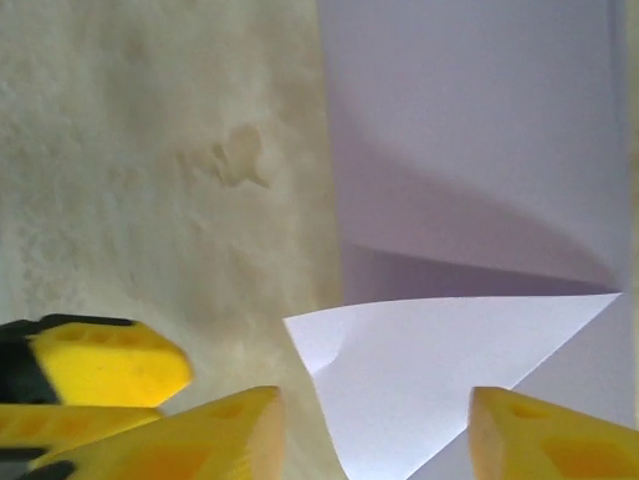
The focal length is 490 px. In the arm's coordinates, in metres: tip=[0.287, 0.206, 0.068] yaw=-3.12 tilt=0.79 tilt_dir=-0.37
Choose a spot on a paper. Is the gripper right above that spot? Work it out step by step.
Paper: at (471, 35)
Going straight down, the gripper lands at: (523, 324)
Error right in the image ≈ -0.018 m
Error up in the image ≈ 0.079 m
Image right, in the arm's axes = (cos(yaw), sin(yaw)) = (cos(-3.12), sin(-3.12)) = (-1.000, -0.022)
Image up, in the arm's axes = (-sin(yaw), cos(yaw)) = (0.022, -1.000)
Move = error right · image right + error up · image up = -0.018 · (-1.000, -0.022) + 0.079 · (0.022, -1.000) = (0.020, -0.079) m
Target = tip + move = (0.287, 0.206) + (0.020, -0.079) = (0.307, 0.127) m
Length of the move = √(0.020² + (-0.079)²) = 0.081 m
Lined up (within 0.02 m)? 0.081 ≥ 0.02, so no
